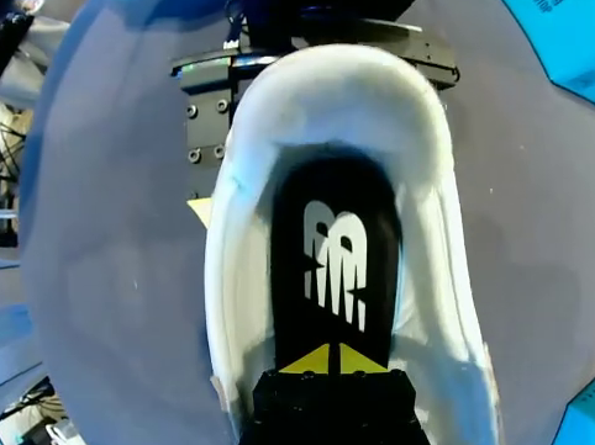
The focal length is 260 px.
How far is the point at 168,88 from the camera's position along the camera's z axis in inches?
6.60

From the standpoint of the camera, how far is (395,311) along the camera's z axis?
0.106 metres

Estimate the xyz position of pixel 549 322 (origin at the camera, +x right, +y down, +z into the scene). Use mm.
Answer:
(228, 86, 139)

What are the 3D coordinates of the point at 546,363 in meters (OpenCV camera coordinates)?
(0.239, 0.133, 0.135)

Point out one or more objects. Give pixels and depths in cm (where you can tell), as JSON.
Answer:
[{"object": "black insole", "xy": [337, 257], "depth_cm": 11.0}, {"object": "shoe", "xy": [448, 318]}]

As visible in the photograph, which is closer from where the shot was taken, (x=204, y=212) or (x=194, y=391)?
(x=204, y=212)

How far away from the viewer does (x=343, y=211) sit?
0.110m

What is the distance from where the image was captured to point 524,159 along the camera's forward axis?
0.150 m

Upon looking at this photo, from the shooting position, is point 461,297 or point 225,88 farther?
point 225,88

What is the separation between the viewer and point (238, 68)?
9.8cm

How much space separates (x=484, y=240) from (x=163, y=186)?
22.7 cm

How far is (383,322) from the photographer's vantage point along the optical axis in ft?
0.346

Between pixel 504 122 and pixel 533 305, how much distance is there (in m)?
0.159

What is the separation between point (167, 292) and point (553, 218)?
12.50 inches

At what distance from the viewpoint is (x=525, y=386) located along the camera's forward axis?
136 millimetres

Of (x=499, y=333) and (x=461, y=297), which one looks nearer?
(x=461, y=297)

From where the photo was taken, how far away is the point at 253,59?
9.6cm

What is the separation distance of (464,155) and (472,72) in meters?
0.088
